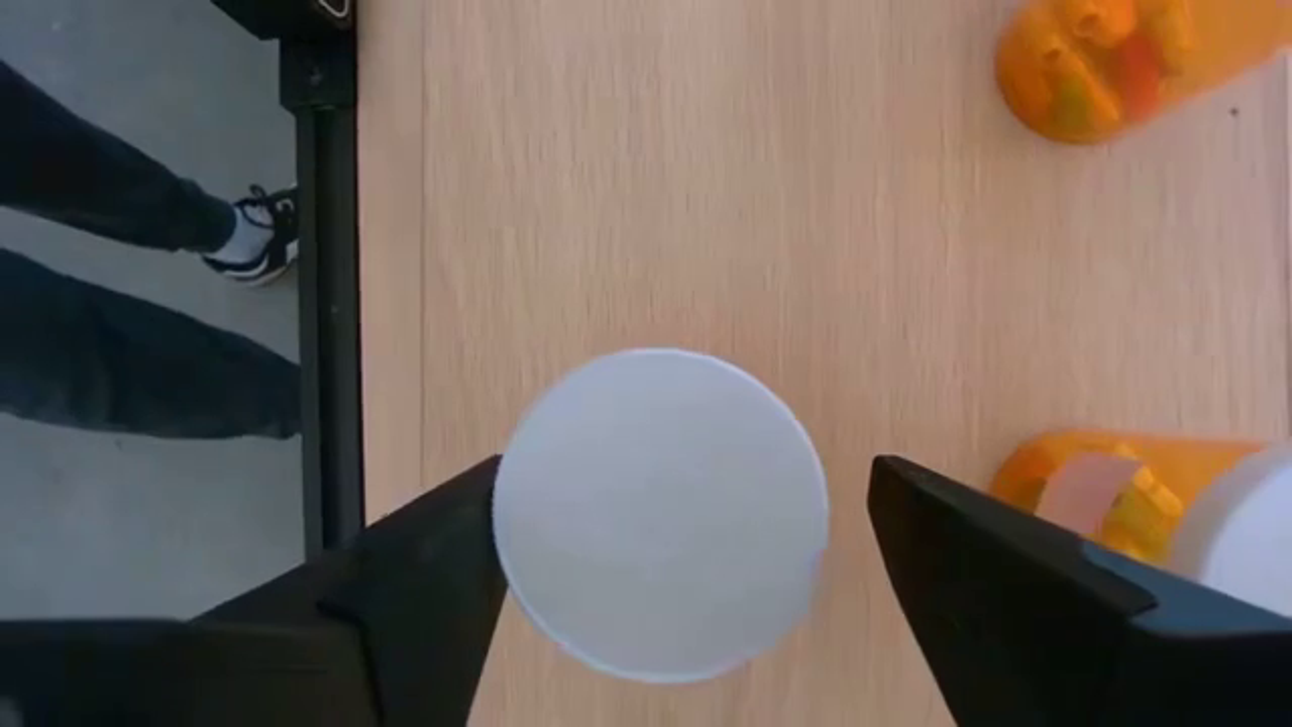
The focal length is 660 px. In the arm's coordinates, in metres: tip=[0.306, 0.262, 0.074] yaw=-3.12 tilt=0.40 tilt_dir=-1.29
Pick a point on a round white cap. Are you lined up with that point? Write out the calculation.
Round white cap: at (661, 511)
Spot straight below the gripper: (703, 479)
Gap right in the image ≈ -0.005 m
Gap up in the image ≈ 0.000 m
Image right, in the arm's axes = (cos(yaw), sin(yaw)) = (cos(-3.12), sin(-3.12)) = (-1.000, -0.022)
Image up, in the arm's axes = (-sin(yaw), cos(yaw)) = (0.022, -1.000)
Move = gap right × image right + gap up × image up = -0.005 × (-1.000, -0.022) + 0.000 × (0.022, -1.000) = (0.005, 0.000) m
New position = tip + move = (0.306, 0.262) + (0.005, 0.000) = (0.311, 0.262) m
Length of the move = √(0.005² + 0.000²) = 0.005 m
Lined up (within 0.02 m)? 0.005 < 0.02, so yes
